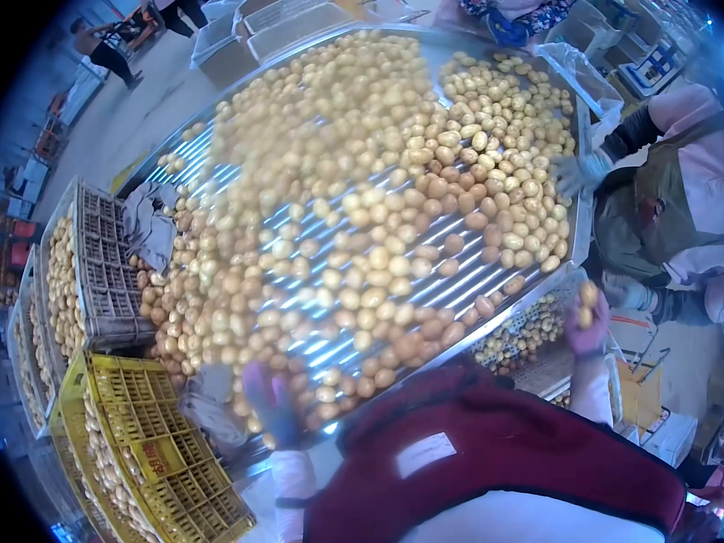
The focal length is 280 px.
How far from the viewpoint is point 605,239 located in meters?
0.493

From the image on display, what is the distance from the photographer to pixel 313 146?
1.849ft

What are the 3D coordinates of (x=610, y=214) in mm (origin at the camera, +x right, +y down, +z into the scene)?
(631, -154, 488)

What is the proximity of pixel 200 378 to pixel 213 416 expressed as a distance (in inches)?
4.10

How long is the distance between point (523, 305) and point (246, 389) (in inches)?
22.87

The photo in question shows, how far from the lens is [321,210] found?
0.588 metres

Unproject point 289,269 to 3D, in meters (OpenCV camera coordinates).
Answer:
(-0.153, -0.004, 0.574)

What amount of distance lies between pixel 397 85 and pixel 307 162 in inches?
12.15

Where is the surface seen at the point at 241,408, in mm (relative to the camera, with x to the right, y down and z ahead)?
(-274, 298, 519)

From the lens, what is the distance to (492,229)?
1.764 feet

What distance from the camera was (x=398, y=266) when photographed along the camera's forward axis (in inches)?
21.63

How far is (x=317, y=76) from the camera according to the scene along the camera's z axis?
62.8 centimetres

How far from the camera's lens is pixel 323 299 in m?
0.567

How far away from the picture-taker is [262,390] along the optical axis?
18.10 inches

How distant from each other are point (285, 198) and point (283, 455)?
0.520 meters

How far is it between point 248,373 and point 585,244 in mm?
784

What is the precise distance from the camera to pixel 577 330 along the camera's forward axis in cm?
39.9

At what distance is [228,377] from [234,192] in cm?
41.1
